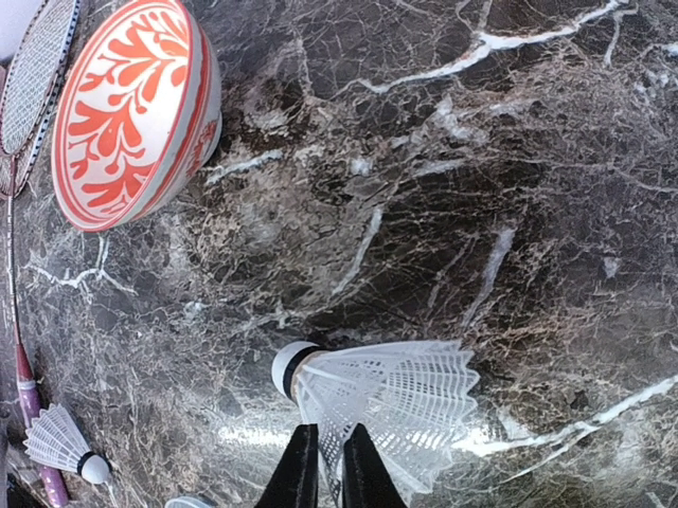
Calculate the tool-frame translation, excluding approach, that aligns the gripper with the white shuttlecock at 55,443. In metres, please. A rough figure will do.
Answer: 0.24 metres left; 0.16 metres down.
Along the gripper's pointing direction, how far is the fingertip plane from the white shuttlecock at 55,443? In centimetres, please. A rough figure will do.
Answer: Approx. 7 centimetres.
